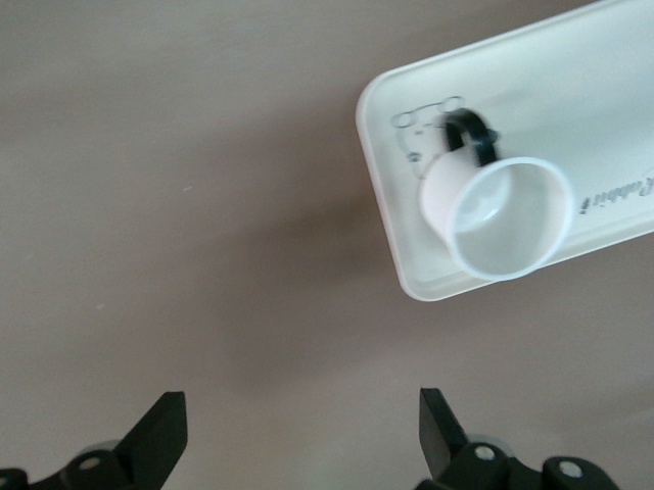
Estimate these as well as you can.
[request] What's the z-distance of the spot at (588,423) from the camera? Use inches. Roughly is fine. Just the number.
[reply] 20
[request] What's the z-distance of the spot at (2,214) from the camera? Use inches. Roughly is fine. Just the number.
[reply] 13
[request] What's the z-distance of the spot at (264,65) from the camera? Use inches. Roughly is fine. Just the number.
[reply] 12
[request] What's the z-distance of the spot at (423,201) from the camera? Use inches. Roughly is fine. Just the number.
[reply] 14
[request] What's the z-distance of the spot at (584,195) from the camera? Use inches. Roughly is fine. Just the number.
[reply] 15
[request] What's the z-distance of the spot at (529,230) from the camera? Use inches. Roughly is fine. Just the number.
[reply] 13
